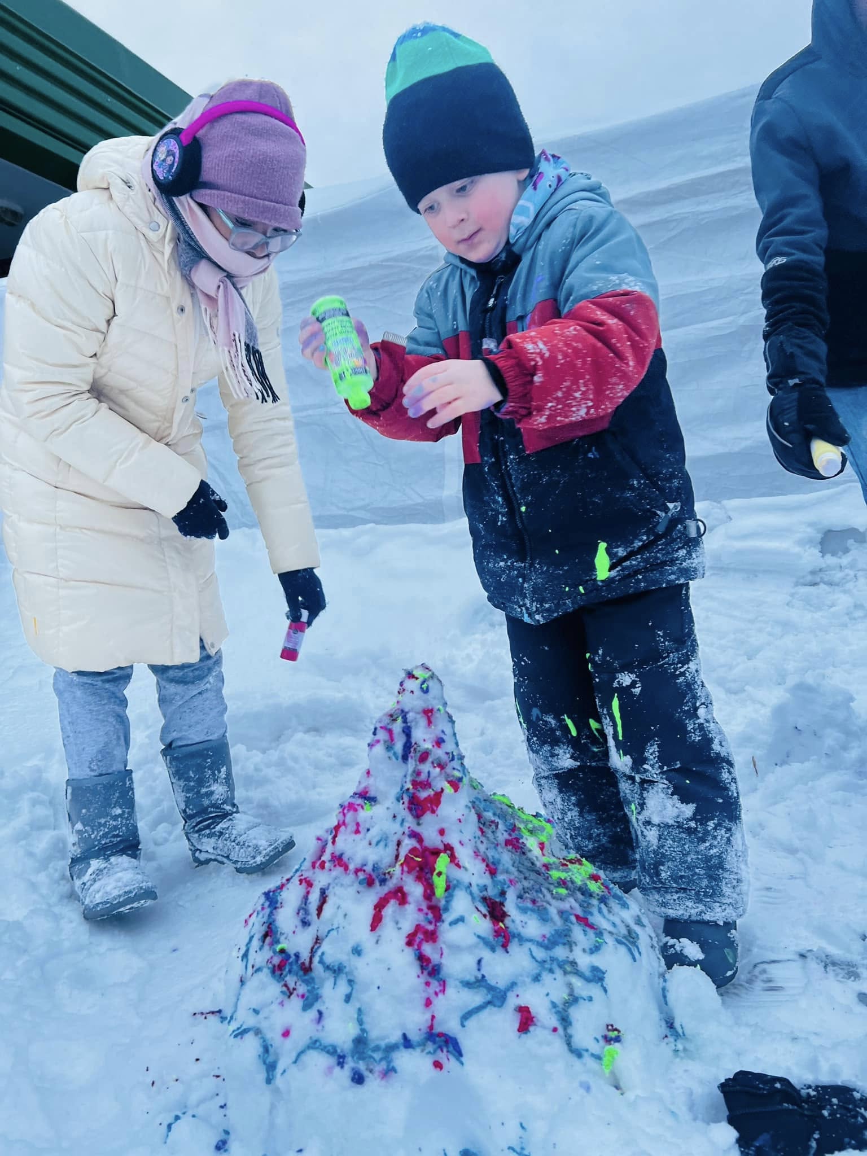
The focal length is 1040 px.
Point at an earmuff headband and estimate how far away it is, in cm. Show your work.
Position in the image: (232, 109)
Edge pixels: (180, 133), (290, 117)
Size in the image = sqrt((290 - 180)^2 + (133 - 117)^2) = 111 px
Physical size ≈ 16.9 cm
Depth = focal length * physical size / size in the image = 1040 * 16.9 / 111 = 158.3 cm
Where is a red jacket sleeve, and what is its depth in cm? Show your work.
Position in the image: (578, 361)
Edge pixels: (498, 412), (656, 314)
Size in the image = sqrt((656 - 498)^2 + (412 - 314)^2) = 186 px
Physical size ≈ 23.1 cm
Depth = focal length * physical size / size in the image = 1040 * 23.1 / 186 = 129.2 cm
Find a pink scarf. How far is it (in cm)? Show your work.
Position in the image: (219, 290)
Edge pixels: (149, 149), (265, 401)
Size in the image = sqrt((265 - 149)^2 + (401 - 149)^2) = 277 px
Physical size ≈ 44.7 cm
Depth = focal length * physical size / size in the image = 1040 * 44.7 / 277 = 167.8 cm
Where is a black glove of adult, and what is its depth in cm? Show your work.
Position in the image: (802, 427)
Edge pixels: (801, 385), (804, 476)
Size in the image = sqrt((804 - 801)^2 + (476 - 385)^2) = 91 px
Physical size ≈ 14.0 cm
Depth = focal length * physical size / size in the image = 1040 * 14.0 / 91 = 160.0 cm
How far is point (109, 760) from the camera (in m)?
1.732
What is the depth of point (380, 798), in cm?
129.1
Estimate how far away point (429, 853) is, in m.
1.227
